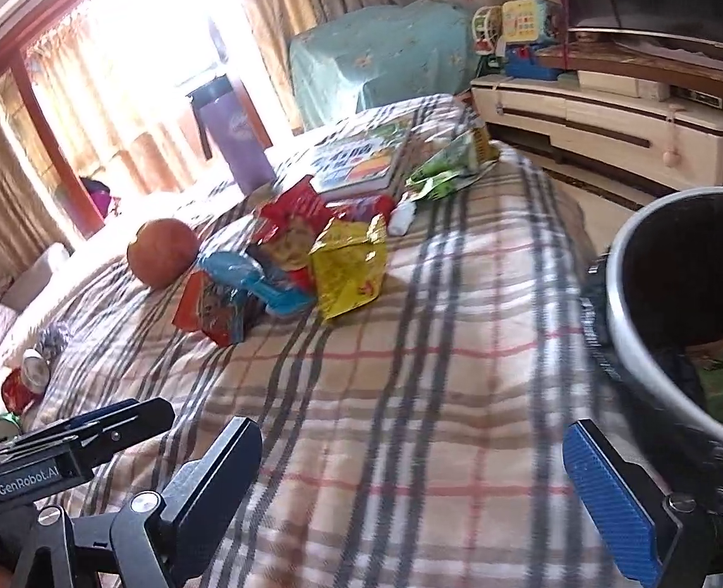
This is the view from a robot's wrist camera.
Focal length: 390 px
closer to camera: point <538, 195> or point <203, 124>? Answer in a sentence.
Between point <203, 124> and point <538, 195>, the nearer to the camera turns out to be point <538, 195>.
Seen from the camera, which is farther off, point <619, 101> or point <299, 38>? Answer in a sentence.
Of point <619, 101> and point <299, 38>, the one sitting further away is point <299, 38>.
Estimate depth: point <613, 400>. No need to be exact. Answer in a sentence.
Measured from the camera, point <613, 400> is 13 cm away.
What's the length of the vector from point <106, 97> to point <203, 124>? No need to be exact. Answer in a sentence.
From point <106, 97> to point <203, 124> it is 351 cm.
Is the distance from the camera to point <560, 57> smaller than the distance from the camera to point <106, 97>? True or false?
true
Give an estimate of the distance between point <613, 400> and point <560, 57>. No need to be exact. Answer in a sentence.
Going straight from point <613, 400> to point <560, 57> covers 131 cm.
